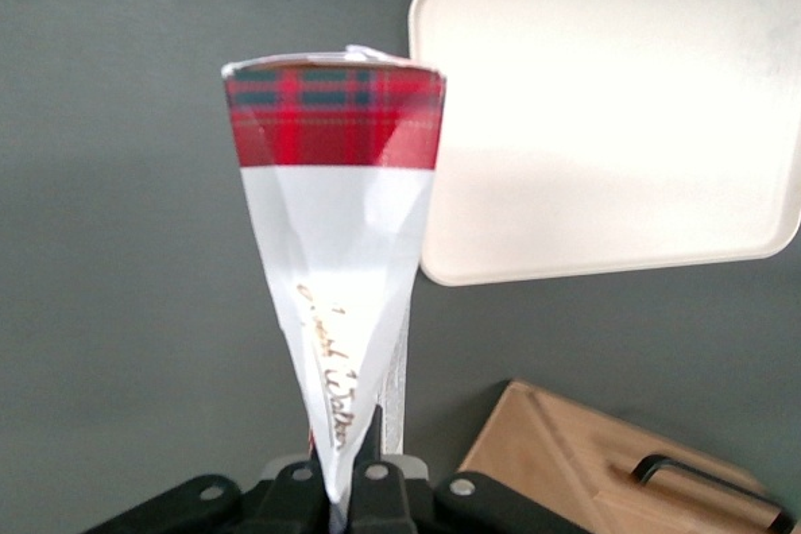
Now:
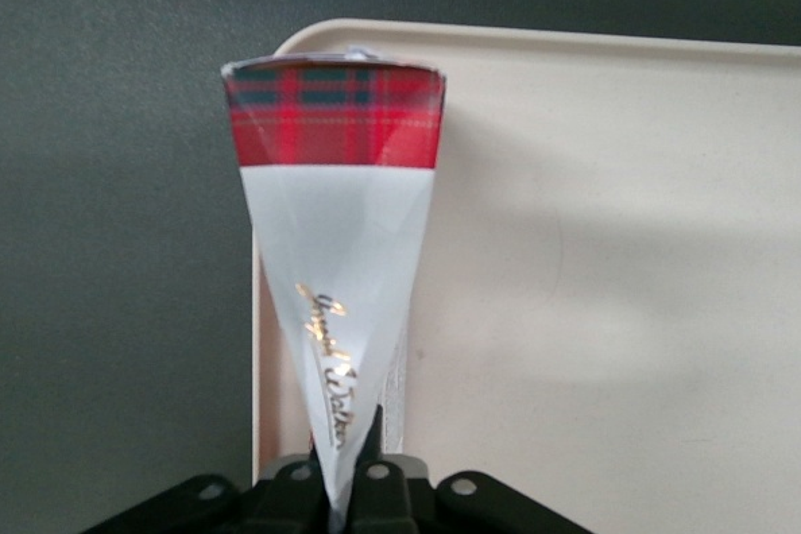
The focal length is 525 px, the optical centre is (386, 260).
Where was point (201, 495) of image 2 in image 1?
on the gripper
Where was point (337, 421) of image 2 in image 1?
moved
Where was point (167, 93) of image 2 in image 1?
[362, 17]
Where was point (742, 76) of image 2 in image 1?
out of view
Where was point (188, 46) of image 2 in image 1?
out of view
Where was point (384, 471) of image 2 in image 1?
on the gripper
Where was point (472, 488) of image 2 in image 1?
on the gripper
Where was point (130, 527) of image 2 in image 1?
on the gripper
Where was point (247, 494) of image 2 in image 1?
on the gripper
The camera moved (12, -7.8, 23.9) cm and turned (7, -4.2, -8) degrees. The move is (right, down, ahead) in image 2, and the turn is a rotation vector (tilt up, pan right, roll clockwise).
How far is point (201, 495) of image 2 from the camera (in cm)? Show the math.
Match in image 1: it moves with the camera, so can't triangulate
Depth ≈ 10.6 cm
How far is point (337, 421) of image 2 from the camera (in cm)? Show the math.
Match in image 1: it moved, so can't triangulate
Depth ≈ 11.2 cm
